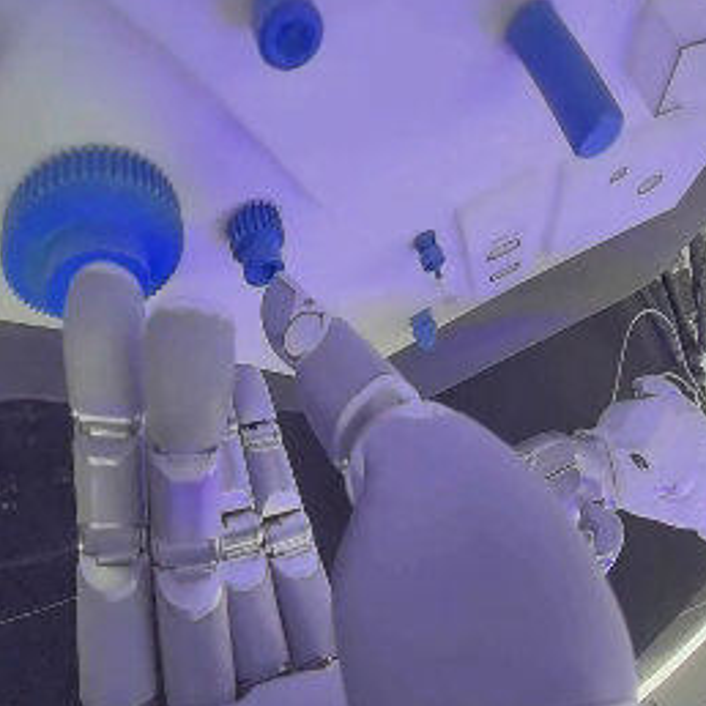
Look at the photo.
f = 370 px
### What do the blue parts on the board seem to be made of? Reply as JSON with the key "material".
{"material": "plastic"}

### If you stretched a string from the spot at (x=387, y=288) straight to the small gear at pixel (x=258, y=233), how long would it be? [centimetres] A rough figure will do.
13 cm

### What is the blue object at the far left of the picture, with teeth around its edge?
A large blue gear

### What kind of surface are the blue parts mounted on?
A pale, smooth board

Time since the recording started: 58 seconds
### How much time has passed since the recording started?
58 seconds have passed since the recording started.

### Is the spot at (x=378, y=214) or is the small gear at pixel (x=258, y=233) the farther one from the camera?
the spot at (x=378, y=214)

